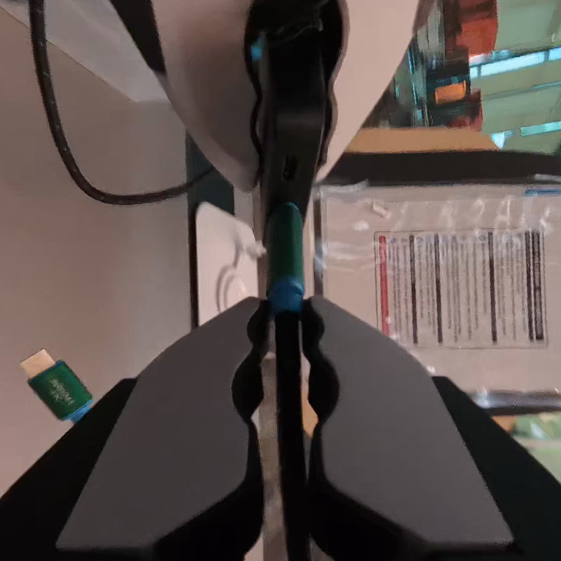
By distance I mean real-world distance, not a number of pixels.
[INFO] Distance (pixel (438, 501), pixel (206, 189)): 537 millimetres
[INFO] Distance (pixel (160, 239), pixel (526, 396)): 415 millimetres
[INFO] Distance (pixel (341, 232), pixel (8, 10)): 322 millimetres
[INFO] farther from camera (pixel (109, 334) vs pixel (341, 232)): pixel (341, 232)
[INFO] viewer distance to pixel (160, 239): 473 millimetres
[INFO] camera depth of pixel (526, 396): 453 millimetres
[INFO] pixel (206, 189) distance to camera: 571 millimetres
